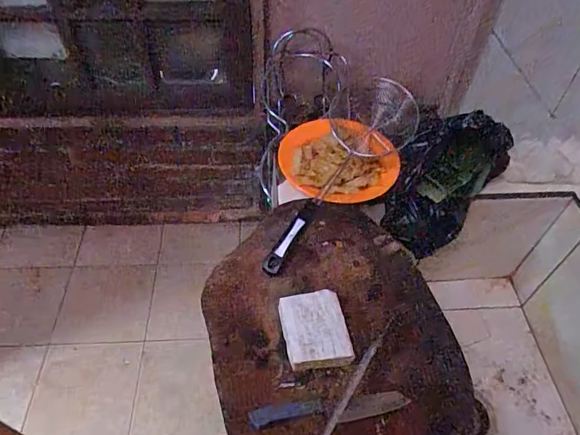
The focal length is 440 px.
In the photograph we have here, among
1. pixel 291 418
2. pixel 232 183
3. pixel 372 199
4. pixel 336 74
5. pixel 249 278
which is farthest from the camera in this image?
pixel 232 183

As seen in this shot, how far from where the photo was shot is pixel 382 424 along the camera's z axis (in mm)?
498

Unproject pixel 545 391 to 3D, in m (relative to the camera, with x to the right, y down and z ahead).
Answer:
(0.481, 0.327, 0.823)

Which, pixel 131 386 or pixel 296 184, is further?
pixel 131 386

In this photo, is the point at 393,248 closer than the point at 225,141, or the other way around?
the point at 393,248

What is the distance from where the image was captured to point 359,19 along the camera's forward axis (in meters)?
1.063

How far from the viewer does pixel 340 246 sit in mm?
656

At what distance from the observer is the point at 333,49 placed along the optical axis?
43.43 inches

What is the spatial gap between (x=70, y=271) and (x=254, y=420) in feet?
4.081

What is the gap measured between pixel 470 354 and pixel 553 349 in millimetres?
149

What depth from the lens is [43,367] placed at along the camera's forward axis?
1.318 metres

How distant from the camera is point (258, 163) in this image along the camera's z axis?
141.8cm

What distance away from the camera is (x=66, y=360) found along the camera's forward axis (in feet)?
4.404

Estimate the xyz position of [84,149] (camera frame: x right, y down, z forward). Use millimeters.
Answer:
(-648, -214, 1378)

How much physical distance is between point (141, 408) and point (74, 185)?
75.3cm

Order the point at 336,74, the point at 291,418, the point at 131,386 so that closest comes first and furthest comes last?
1. the point at 291,418
2. the point at 336,74
3. the point at 131,386

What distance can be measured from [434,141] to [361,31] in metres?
0.541

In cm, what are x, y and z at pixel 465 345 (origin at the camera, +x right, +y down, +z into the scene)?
(36.0, 26.3, 89.9)

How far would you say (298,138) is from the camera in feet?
2.699

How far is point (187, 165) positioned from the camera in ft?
4.754

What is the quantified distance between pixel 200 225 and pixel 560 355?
117.8cm

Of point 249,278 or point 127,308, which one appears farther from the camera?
point 127,308

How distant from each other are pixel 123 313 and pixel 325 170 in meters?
1.017
